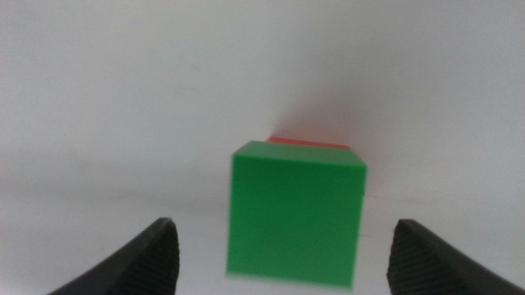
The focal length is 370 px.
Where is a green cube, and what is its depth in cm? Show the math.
Pixel: (298, 183)
Edge pixels: (231, 208), (359, 219)
Span in pixels = √((359 − 231)² + (219 − 208)²) = 128 px
Real span ≈ 5.1 cm
Distance = focal length × real span ÷ span in pixels = 370 × 5.1 ÷ 128 = 14.7 cm
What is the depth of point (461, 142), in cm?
22.4
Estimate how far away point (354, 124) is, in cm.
23.1
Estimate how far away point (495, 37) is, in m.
0.213
